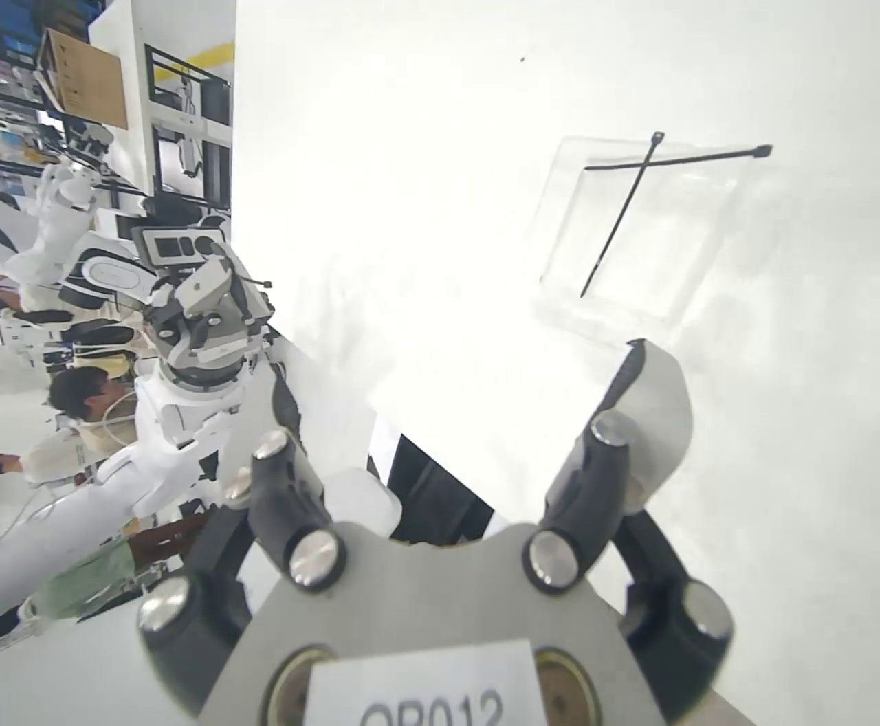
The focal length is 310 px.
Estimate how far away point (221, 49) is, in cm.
169.5
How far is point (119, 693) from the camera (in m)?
0.256
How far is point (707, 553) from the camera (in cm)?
19.5
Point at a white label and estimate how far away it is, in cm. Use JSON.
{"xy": [471, 684], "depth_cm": 4.2}
